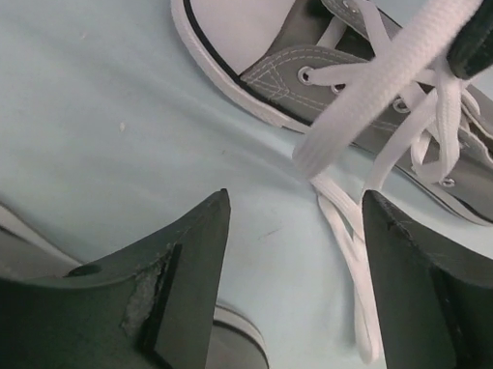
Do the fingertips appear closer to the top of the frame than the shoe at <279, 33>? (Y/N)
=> N
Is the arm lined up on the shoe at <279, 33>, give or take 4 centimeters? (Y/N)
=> Y
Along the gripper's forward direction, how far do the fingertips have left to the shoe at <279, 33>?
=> 8.0 centimeters
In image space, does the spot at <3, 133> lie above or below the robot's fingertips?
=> above
